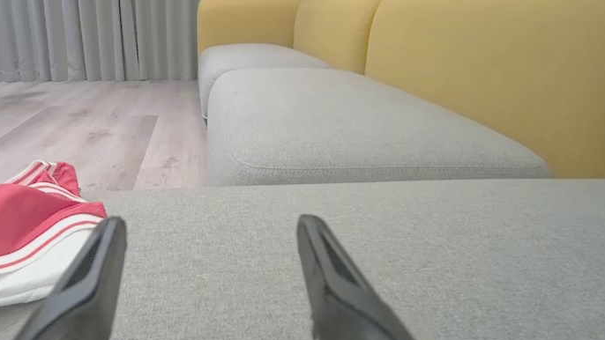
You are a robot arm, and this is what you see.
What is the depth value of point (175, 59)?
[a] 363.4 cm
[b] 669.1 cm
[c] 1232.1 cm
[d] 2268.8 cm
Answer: a
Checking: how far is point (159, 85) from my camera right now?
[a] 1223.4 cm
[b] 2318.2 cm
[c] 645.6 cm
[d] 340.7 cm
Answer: d
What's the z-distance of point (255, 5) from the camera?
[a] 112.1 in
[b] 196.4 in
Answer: a
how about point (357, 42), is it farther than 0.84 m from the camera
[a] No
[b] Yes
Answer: b
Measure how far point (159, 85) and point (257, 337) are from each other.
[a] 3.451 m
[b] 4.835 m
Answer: a
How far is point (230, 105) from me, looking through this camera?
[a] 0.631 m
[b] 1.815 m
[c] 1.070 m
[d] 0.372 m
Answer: c
